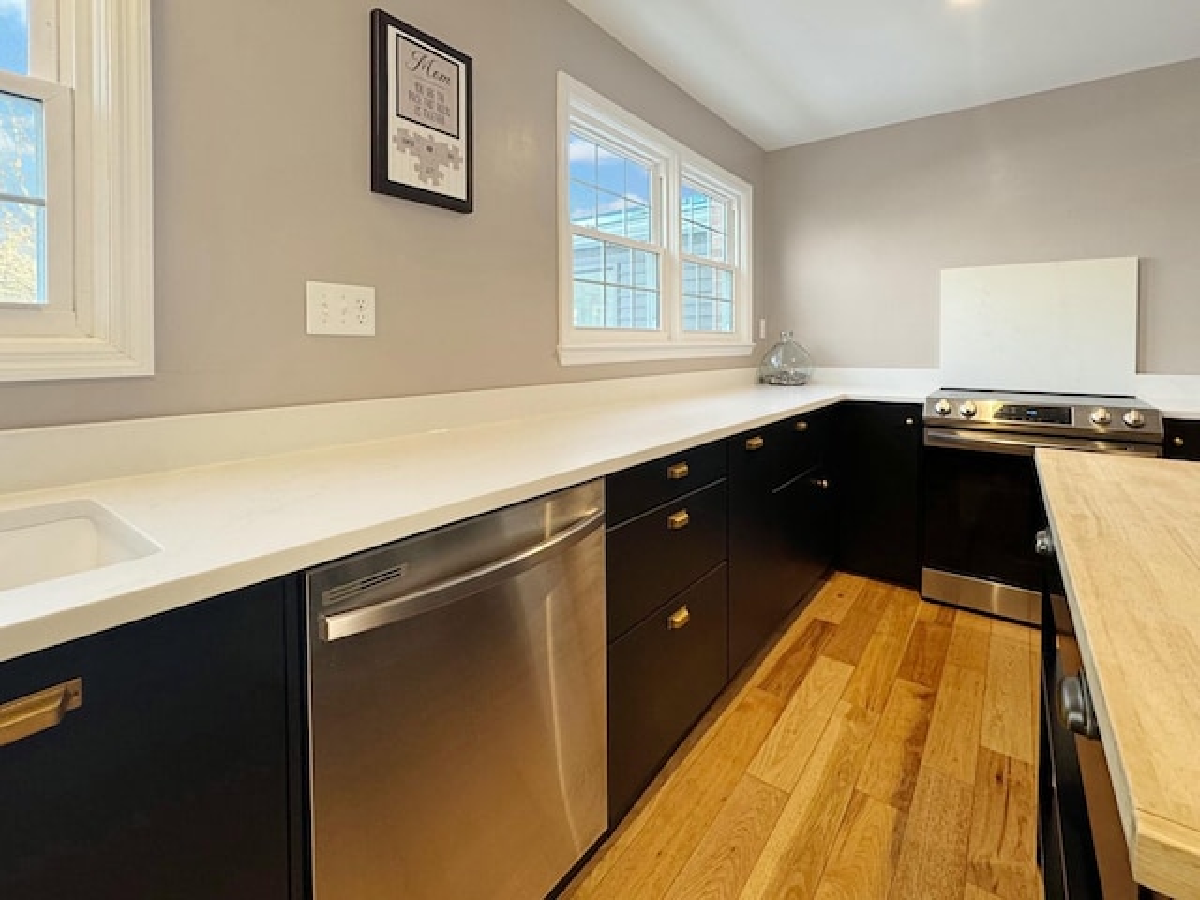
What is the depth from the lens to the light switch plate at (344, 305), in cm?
150.2
